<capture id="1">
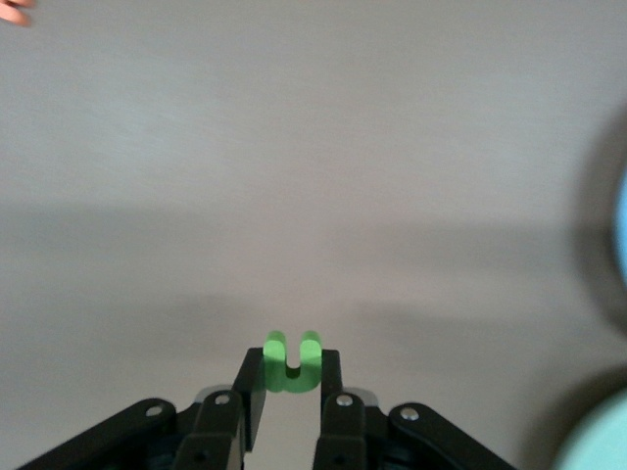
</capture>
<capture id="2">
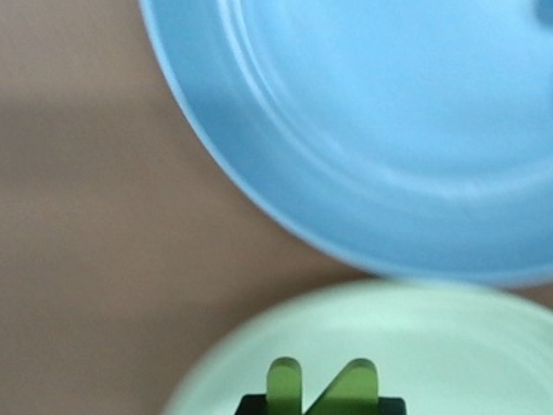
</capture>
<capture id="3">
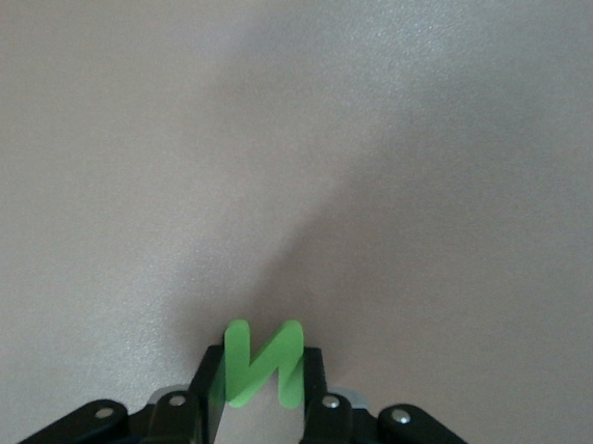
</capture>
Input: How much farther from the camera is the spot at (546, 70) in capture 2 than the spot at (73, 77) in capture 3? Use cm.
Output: 2.4 cm.
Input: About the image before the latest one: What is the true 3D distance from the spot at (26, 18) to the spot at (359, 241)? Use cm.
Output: 13.5 cm.
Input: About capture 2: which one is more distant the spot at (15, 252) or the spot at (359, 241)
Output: The spot at (15, 252).
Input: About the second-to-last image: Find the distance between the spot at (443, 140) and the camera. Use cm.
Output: 18.9 cm.
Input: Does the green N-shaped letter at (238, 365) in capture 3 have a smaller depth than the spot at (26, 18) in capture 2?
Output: Yes.
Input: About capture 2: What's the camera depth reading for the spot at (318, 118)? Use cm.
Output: 19.2 cm.
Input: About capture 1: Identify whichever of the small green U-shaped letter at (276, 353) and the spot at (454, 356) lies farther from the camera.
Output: The spot at (454, 356).
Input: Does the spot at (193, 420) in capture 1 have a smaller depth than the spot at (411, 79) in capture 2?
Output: Yes.
